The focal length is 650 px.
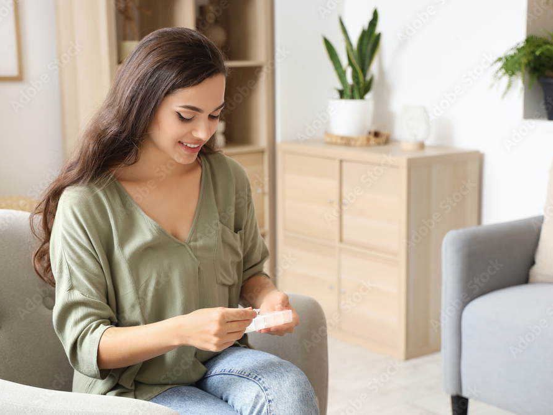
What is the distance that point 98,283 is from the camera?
1250 millimetres

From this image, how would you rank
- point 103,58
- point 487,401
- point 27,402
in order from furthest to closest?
point 103,58, point 487,401, point 27,402

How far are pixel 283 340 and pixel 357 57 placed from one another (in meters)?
1.96

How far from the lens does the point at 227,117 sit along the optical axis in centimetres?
346

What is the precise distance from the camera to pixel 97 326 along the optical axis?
1.21m

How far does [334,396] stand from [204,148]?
4.29 feet

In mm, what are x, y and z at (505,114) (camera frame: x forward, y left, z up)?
(2839, -1002, 408)

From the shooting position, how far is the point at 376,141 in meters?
3.11

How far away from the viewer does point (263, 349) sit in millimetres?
1568

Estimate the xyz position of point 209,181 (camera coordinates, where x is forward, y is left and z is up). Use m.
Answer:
(1.47, 0.15, 0.06)

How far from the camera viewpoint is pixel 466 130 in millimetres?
3006

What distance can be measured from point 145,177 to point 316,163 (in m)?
1.79

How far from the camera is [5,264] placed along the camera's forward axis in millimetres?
1409

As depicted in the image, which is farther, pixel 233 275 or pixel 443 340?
pixel 443 340

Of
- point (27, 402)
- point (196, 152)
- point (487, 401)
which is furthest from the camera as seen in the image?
point (487, 401)

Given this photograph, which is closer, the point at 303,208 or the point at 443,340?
the point at 443,340

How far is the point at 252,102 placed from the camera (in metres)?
3.37

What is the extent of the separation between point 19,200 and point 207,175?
149 centimetres

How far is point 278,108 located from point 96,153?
2.09 m

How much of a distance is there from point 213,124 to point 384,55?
2.19m

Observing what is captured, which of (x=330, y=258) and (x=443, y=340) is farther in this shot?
(x=330, y=258)

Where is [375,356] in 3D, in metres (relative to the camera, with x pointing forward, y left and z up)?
(2.87, -0.44, -0.66)

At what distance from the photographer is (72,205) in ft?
4.19
